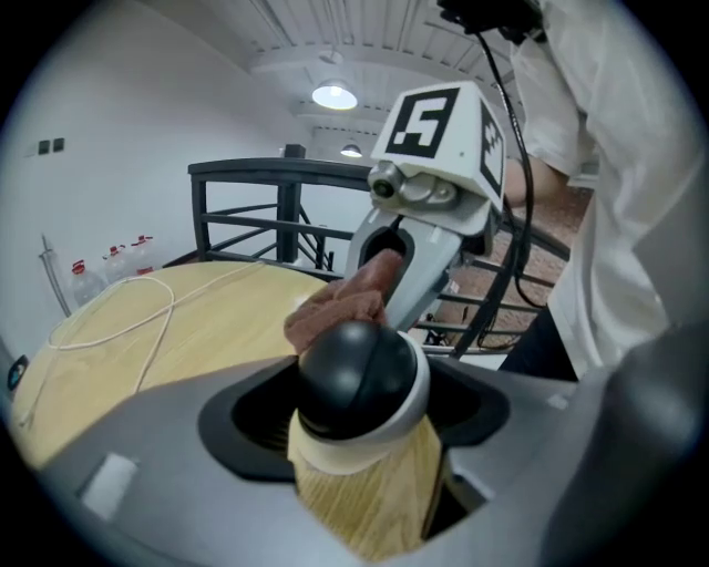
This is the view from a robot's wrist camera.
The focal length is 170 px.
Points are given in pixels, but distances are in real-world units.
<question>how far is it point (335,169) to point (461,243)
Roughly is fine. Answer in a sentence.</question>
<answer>It comes to 447mm.</answer>
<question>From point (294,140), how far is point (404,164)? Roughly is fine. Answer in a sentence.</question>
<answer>That's roughly 3539mm.</answer>
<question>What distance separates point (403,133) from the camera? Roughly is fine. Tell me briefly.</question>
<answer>88mm or so.</answer>
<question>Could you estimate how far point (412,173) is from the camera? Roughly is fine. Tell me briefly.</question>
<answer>99mm from the camera.</answer>
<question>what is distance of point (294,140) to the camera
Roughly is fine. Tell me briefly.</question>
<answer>2359mm, roughly.</answer>
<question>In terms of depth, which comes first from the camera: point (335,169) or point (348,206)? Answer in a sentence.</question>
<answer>Point (335,169) is the nearer one.</answer>
